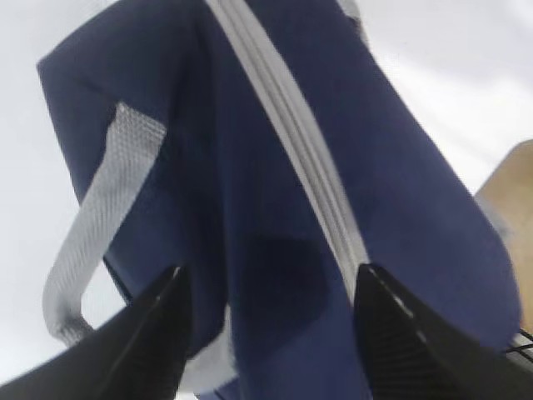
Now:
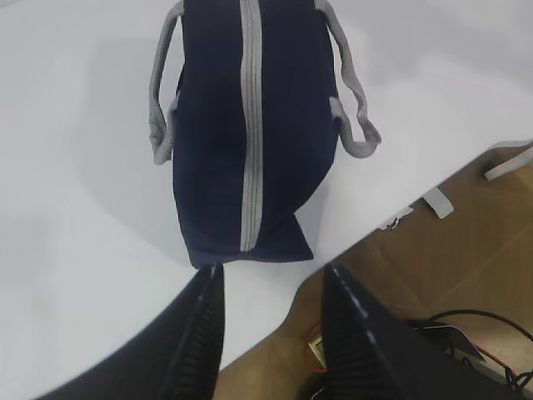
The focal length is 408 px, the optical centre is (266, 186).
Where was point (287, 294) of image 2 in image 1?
out of view
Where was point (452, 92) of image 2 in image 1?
[453, 74]
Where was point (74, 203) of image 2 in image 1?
out of view
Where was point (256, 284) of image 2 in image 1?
out of view
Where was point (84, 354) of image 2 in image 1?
out of view
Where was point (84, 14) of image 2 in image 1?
out of view
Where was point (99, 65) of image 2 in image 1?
out of view
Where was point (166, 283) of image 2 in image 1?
out of view
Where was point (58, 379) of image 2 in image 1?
out of view
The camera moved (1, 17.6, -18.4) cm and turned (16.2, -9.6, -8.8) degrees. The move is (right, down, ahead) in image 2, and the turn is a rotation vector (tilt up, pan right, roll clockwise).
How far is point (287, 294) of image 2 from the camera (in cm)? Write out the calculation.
Same point in image 1: out of view, so can't triangulate
Depth by eye ≈ 46.7 cm
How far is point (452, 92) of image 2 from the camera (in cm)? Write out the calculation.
Same point in image 1: (453, 74)
Lens distortion: small
Corrected for the turn = (453, 74) rotated by (-16.2, 9.6, 8.8) degrees = (544, 224)
Shift in y = 224 − 92 = 132 px
Pixels from centre = 224 − 186 = 38 px
Depth = (focal length × move down − pixels from centre × move ahead) / shift = (408 × 17.6 − 38 × (-18.4)) / 132 = (7180.8 − (-699.2)) / 132 = 7880 / 132 = 59.7 cm
